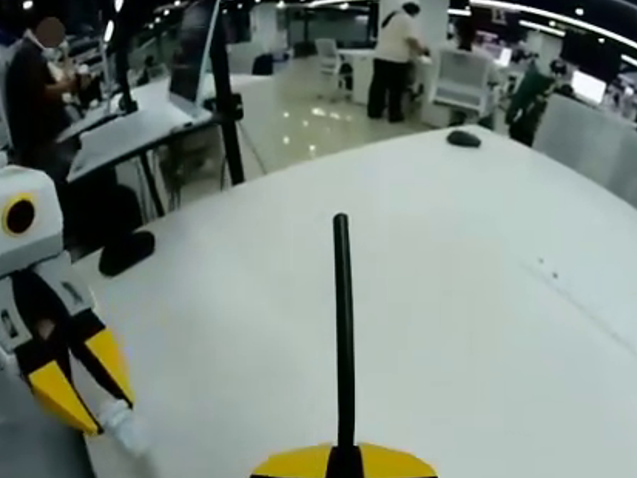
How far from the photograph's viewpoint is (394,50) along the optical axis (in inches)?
119.39

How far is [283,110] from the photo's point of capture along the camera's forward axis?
4052mm

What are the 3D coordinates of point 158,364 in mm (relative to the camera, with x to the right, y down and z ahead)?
(-171, 126, 295)

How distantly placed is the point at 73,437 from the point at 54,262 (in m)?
0.197

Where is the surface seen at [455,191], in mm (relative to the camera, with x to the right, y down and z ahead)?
(256, -95, 574)

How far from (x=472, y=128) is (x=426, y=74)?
2.795 m

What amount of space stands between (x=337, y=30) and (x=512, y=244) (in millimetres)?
5899

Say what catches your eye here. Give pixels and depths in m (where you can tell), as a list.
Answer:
- gland (125, 437): 0.125 m
- black cable (343, 319)

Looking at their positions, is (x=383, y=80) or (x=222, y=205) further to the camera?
(x=383, y=80)

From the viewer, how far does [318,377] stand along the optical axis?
28.4 centimetres

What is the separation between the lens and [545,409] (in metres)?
0.230

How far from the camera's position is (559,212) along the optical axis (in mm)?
537

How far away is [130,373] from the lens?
0.932 feet

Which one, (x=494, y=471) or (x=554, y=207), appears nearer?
(x=494, y=471)

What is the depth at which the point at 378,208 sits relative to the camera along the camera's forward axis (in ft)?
1.716

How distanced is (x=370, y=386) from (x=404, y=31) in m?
3.625

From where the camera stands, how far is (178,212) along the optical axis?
54.5cm

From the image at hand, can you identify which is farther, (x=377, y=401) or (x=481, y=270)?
(x=481, y=270)
